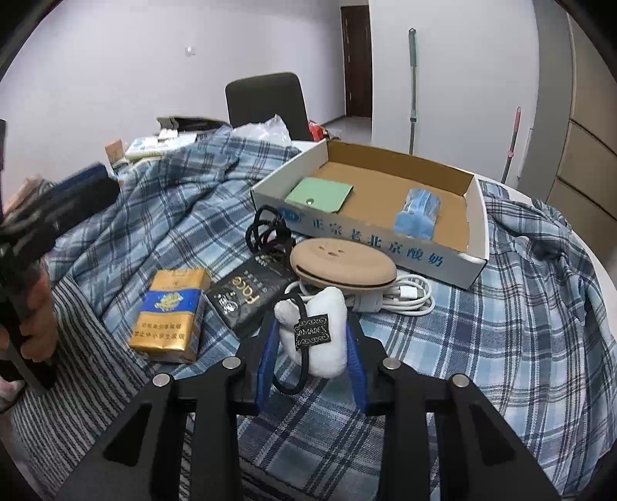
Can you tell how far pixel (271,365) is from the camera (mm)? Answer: ~88 mm
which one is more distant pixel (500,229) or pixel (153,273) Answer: pixel (500,229)
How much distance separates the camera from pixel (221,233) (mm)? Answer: ~264 mm
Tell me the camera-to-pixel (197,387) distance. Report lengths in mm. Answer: ~67 mm
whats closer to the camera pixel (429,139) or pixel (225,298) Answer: pixel (225,298)
